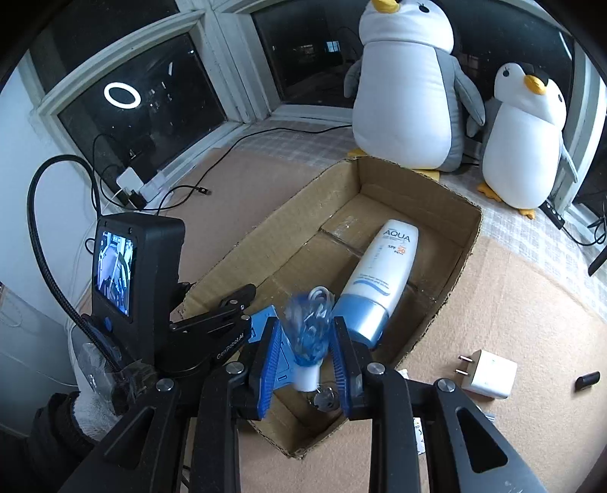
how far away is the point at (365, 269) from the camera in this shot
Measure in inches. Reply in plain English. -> Roughly 7.6 in.
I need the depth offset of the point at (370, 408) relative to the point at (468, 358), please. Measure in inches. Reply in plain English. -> -4.0 in.
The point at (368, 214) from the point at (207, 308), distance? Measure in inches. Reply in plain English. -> Best guess: 8.3 in.
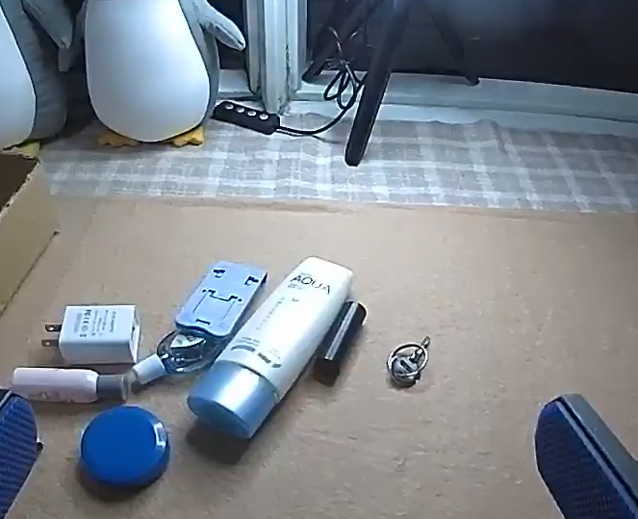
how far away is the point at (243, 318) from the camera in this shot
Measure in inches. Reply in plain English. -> Roughly 15.3 in.
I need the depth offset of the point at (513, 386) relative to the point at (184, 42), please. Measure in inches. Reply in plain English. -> -5.2 in.
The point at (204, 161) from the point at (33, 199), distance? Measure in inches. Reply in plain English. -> Best guess: 6.9 in.
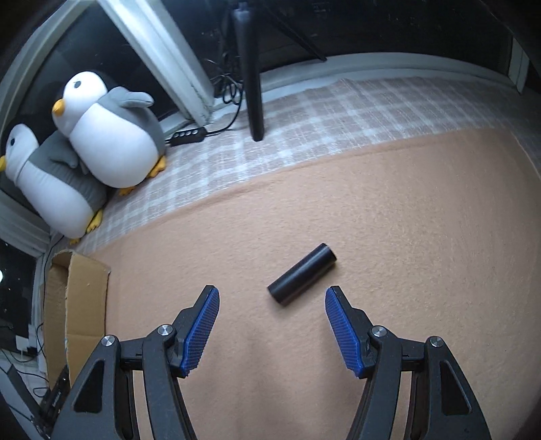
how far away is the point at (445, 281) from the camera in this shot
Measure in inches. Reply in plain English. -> Roughly 4.6 in.
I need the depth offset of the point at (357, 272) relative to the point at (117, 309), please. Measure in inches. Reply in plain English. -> -2.1 in.
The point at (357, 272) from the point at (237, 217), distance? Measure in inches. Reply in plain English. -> Best guess: 4.5 in.
